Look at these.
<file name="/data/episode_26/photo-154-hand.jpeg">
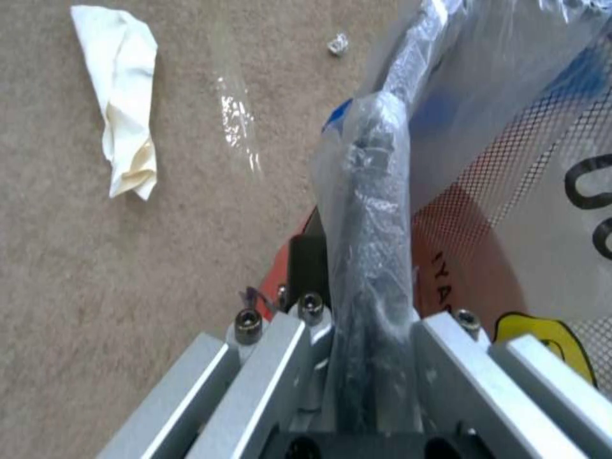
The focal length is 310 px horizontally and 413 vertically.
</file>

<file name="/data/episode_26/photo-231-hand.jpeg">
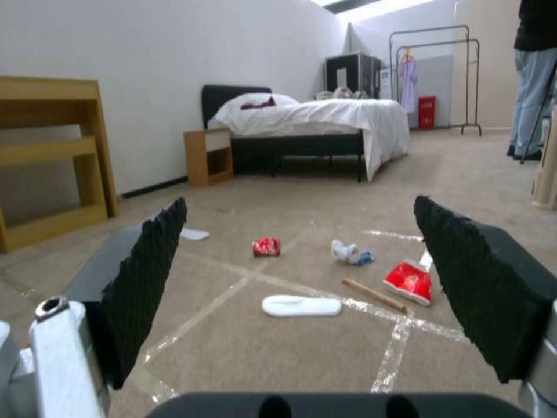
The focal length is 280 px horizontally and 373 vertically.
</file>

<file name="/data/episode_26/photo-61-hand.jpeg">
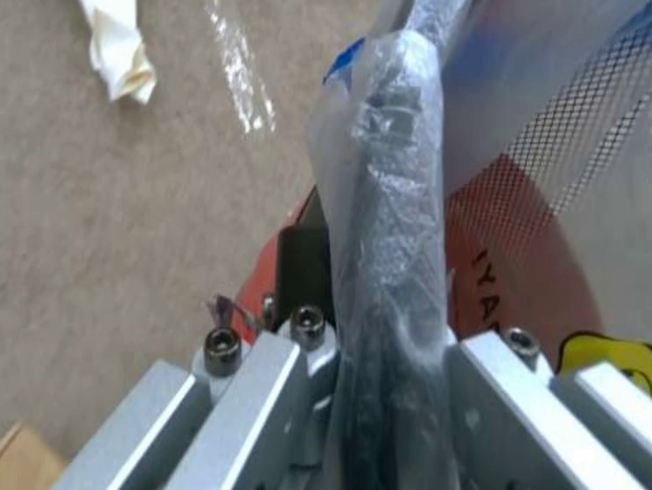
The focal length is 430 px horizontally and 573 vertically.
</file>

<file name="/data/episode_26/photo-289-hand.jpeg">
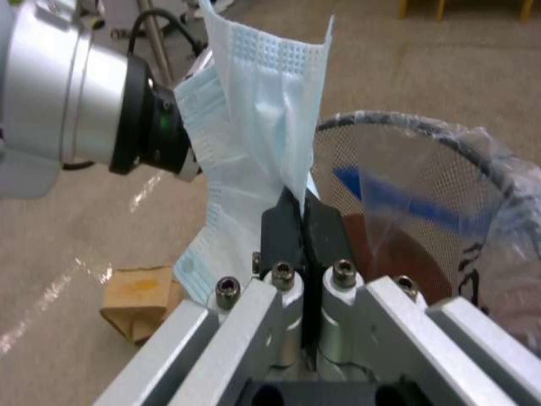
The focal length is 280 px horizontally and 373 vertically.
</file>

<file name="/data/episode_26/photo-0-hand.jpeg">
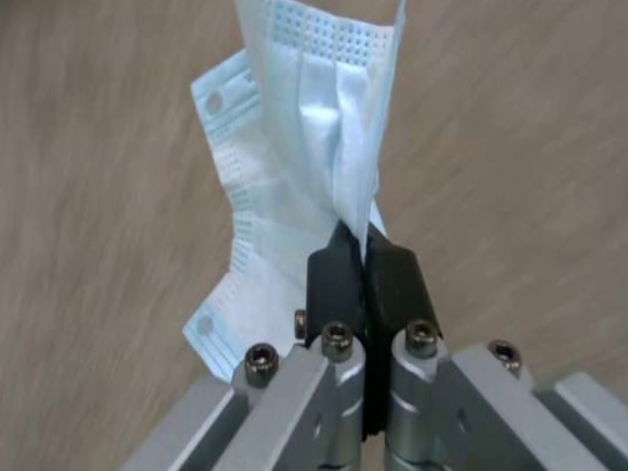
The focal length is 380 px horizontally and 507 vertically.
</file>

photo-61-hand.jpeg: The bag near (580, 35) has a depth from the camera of 15cm.
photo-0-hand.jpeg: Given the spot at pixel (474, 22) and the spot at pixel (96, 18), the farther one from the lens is the spot at pixel (96, 18).
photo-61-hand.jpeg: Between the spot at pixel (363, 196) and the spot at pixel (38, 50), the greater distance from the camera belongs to the spot at pixel (38, 50).
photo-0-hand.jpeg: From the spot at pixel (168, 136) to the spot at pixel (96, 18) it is 10cm.
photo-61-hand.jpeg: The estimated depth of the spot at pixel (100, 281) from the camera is 41cm.
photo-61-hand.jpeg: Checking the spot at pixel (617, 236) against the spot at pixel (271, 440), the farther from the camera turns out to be the spot at pixel (617, 236).
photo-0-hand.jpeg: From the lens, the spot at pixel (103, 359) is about 20cm away.
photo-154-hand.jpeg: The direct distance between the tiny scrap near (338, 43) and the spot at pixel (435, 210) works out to 37cm.
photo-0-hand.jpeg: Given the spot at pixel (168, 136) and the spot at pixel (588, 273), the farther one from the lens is the spot at pixel (168, 136).
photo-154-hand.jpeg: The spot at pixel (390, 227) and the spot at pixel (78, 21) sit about 48cm from each other.
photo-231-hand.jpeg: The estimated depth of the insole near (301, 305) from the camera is 98cm.
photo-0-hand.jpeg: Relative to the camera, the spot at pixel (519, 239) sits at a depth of 18cm.
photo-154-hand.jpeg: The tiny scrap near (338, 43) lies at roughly 51cm from the camera.
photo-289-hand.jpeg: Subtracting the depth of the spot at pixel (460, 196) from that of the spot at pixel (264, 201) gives -9cm.
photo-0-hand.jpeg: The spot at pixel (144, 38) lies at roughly 25cm from the camera.
